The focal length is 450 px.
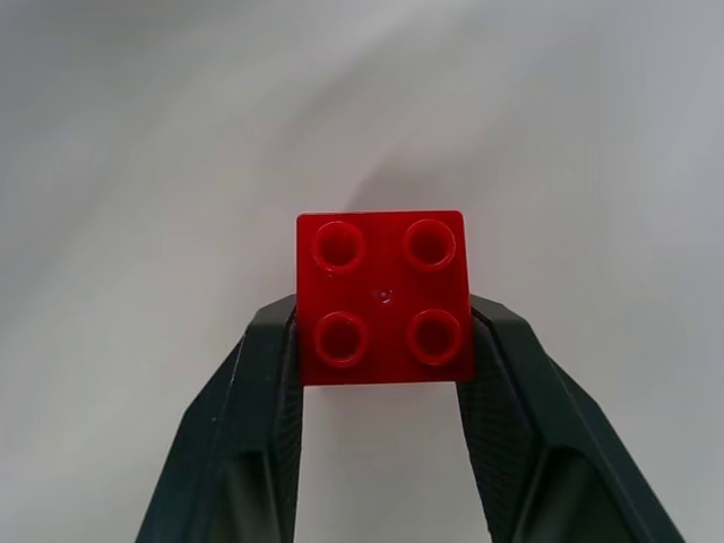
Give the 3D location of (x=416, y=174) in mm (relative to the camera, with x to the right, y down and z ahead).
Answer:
(17, -27, 124)

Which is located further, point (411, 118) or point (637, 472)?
point (411, 118)

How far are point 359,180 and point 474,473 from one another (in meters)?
0.077

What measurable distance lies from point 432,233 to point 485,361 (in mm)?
24

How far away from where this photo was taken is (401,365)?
0.257ft

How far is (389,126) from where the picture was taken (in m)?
0.127

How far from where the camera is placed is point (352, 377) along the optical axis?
3.09 inches

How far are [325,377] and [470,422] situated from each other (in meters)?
0.030

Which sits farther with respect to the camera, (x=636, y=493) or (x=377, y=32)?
(x=377, y=32)

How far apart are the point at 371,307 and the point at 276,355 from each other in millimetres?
20

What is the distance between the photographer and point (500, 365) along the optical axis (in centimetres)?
6.8

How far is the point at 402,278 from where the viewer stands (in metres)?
0.080

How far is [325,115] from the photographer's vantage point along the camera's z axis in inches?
5.00

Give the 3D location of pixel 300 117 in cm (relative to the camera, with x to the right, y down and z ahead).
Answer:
(-1.6, -4.4, 12.6)

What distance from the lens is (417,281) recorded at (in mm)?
80

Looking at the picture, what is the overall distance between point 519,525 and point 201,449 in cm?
4.7

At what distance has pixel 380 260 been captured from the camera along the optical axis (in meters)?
0.081

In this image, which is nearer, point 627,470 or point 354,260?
point 627,470

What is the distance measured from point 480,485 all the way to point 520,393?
28mm

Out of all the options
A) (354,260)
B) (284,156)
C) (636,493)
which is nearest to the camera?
(636,493)

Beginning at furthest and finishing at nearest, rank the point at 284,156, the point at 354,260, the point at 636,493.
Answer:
the point at 284,156
the point at 354,260
the point at 636,493

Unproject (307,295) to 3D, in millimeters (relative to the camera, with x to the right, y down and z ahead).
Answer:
(-9, 5, 81)

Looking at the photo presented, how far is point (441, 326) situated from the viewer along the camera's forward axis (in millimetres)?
79
